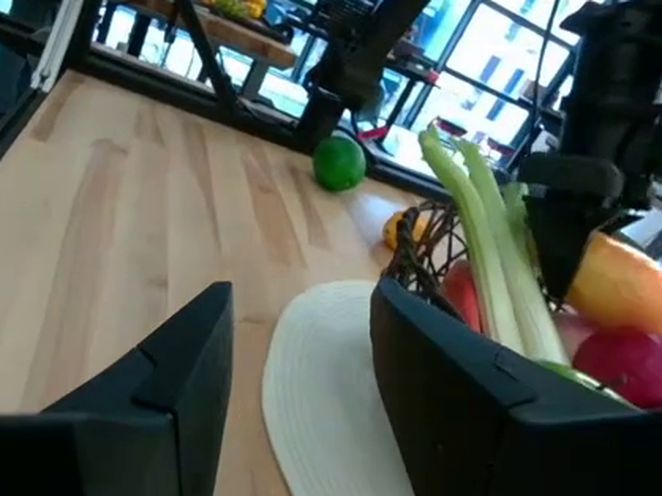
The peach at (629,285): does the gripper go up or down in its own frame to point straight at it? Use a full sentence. In the gripper's own frame, pointing straight at the peach at (629,285) requires the gripper to move down.
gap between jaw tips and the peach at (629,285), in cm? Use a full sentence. From the end effector fingertips to the peach at (629,285) it is 35.2 cm.
